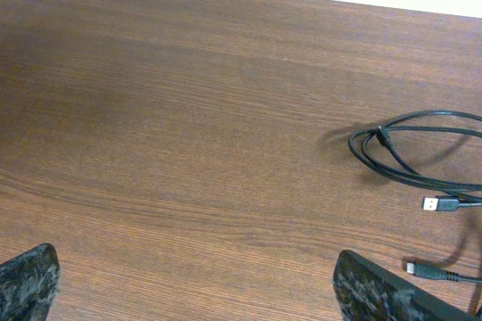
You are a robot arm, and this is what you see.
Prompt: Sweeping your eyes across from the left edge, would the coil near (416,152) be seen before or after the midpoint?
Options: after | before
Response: after

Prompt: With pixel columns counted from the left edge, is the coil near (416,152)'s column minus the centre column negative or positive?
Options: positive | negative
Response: positive

